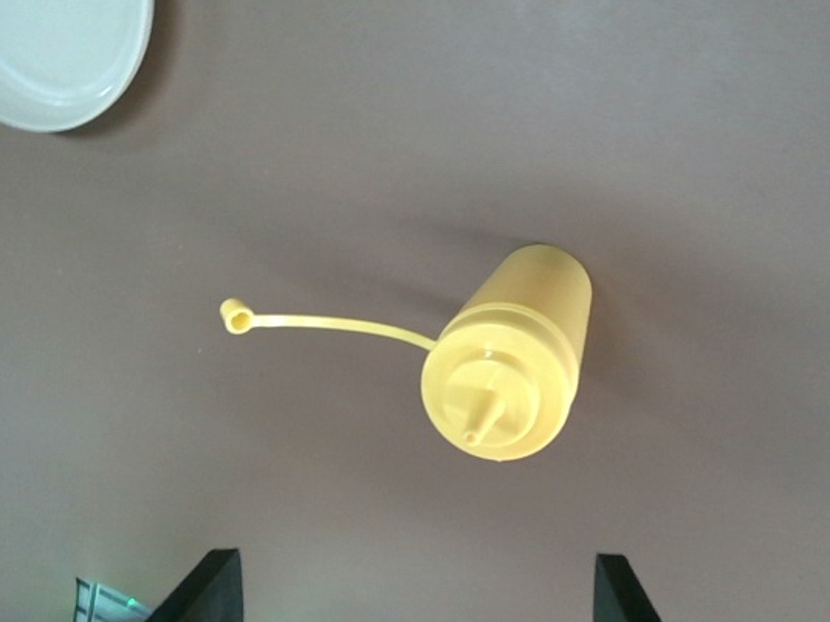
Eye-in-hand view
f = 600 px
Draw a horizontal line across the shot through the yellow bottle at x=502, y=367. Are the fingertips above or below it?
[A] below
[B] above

A

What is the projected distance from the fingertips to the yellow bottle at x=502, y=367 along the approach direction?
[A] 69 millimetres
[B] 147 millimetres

A

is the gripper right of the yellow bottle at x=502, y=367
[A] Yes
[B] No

B

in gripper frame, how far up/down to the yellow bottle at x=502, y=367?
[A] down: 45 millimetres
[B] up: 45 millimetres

B

